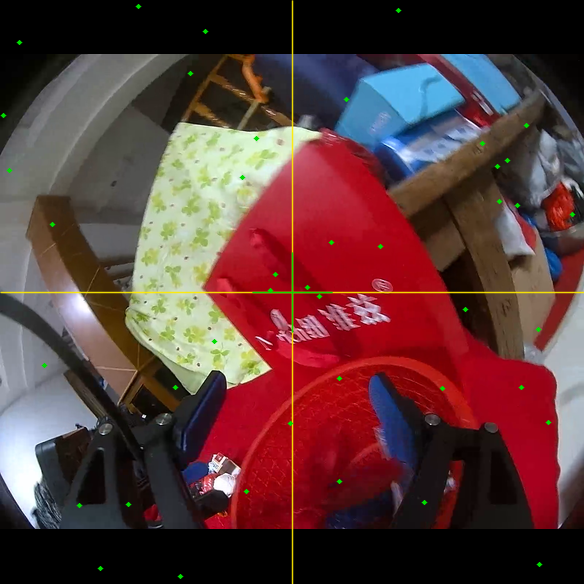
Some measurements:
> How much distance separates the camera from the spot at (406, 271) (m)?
It's about 0.166 m away.
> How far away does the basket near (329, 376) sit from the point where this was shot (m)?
0.251 m, roughly.
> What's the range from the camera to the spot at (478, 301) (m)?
Close to 0.352 m.
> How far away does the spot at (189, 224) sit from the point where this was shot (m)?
Roughly 1.032 m.
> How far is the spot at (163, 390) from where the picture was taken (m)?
Somewhere near 1.106 m.
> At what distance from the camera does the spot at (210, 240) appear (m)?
Estimated at 1.043 m.
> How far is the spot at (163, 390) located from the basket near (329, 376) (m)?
My estimate is 1.247 m.
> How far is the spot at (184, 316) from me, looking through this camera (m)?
About 1.128 m from the camera.
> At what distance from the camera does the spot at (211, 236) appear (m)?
Maybe 1.038 m.
